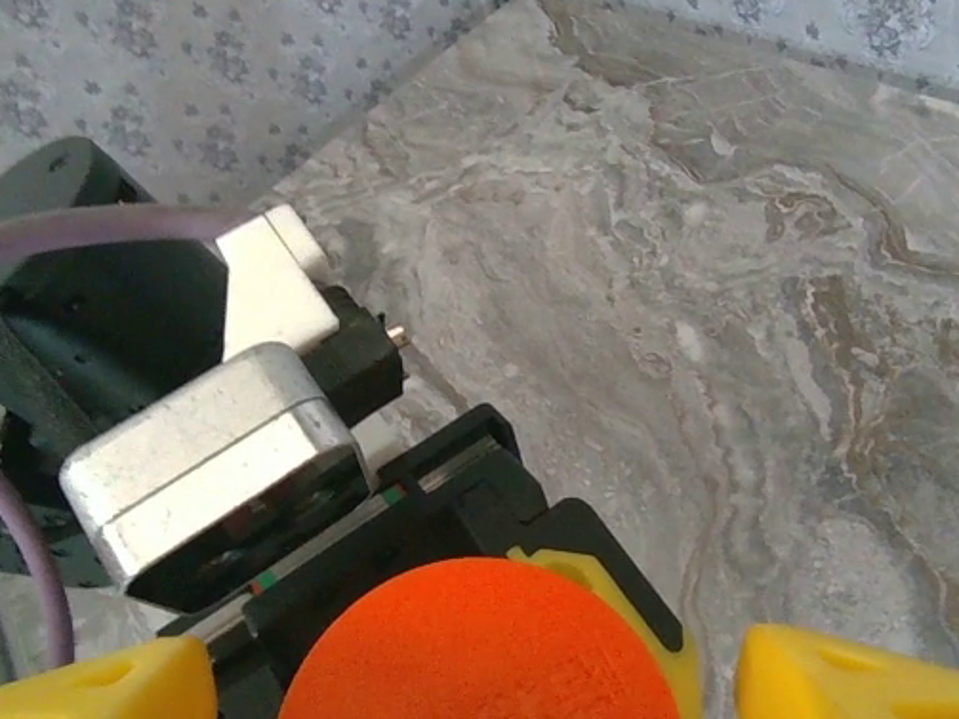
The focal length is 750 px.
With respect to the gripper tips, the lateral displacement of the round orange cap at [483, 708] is 1 millimetre to the right.
